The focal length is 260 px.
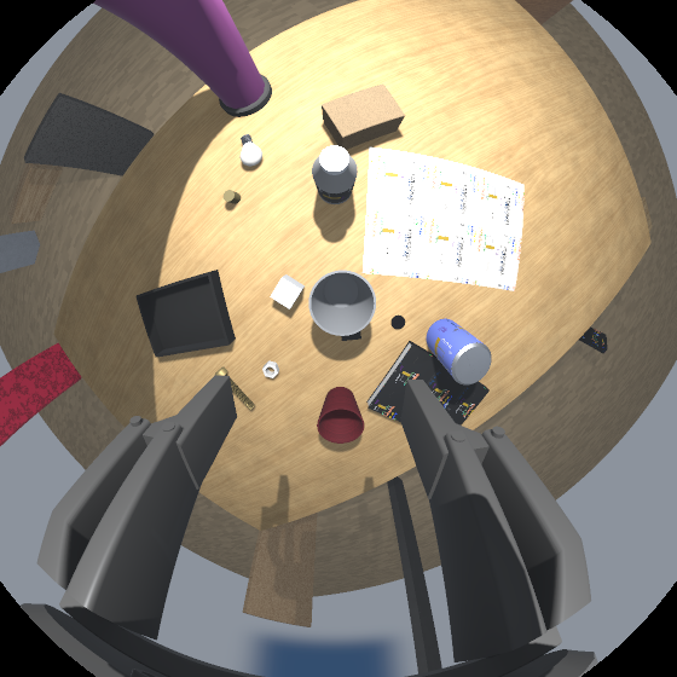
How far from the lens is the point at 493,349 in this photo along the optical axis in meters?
0.45

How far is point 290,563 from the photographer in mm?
1356

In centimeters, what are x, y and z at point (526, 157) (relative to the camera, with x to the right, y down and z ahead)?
(35.6, -34.3, 31.3)

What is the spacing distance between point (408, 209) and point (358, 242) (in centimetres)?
9.7

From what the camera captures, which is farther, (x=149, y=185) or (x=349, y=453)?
(x=349, y=453)

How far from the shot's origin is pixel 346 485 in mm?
577

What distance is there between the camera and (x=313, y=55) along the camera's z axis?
0.831 feet

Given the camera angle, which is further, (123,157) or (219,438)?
(123,157)

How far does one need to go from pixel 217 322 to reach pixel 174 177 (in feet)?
0.93

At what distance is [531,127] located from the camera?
285 millimetres

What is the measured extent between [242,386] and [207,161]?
0.42 m

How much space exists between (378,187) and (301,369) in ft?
1.09

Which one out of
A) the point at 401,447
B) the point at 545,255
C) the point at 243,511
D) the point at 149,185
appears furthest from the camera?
the point at 243,511

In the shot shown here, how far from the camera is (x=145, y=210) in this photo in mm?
347

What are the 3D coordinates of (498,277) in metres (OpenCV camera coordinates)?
(0.290, -0.111, 0.399)

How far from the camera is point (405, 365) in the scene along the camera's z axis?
17.15 inches

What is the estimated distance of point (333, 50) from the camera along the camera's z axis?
249 mm

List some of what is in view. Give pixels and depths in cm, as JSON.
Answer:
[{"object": "coin", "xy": [398, 322], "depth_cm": 42.7}, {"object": "cap", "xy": [231, 196], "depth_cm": 32.6}, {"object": "cube", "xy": [287, 291], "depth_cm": 37.4}, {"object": "nut", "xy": [271, 372], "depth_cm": 45.6}, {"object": "bottle", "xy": [334, 180], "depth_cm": 24.5}, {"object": "can", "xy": [458, 351], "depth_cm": 32.1}]
